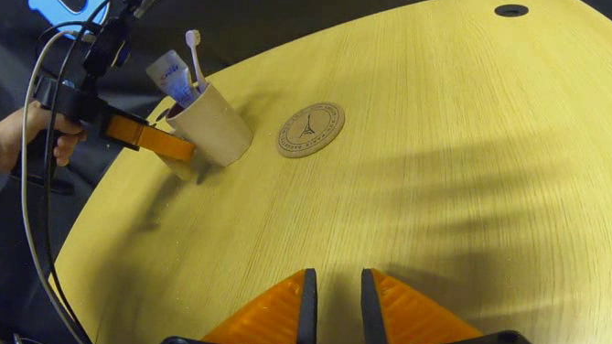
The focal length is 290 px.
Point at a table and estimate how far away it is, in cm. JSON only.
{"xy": [468, 173], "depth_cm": 21.1}
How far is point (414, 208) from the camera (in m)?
0.213
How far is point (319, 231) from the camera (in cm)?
23.8
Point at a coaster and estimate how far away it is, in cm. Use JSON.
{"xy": [310, 129], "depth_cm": 34.9}
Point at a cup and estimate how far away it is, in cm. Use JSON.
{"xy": [212, 127], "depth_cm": 35.0}
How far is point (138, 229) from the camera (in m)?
0.375
